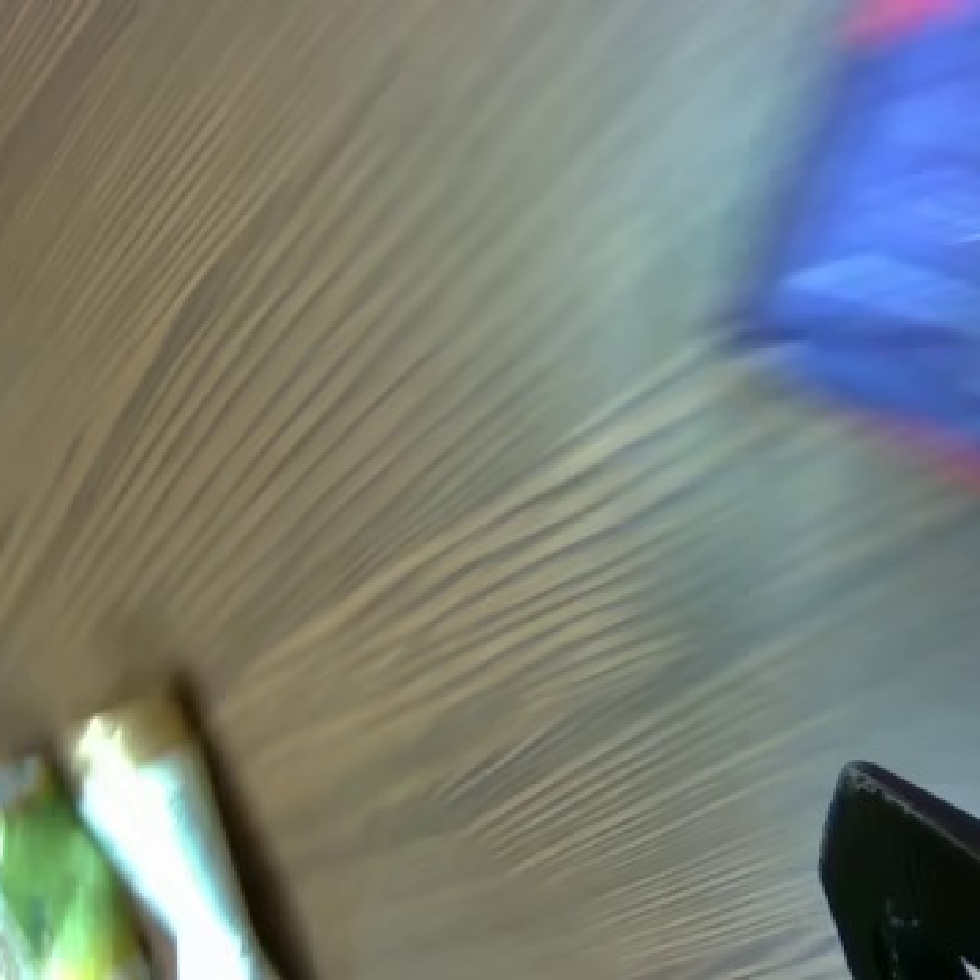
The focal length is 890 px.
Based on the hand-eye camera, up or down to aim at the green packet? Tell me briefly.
Shift down.
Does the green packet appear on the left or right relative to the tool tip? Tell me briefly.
Should be left.
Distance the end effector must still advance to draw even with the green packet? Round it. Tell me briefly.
8 inches or so.
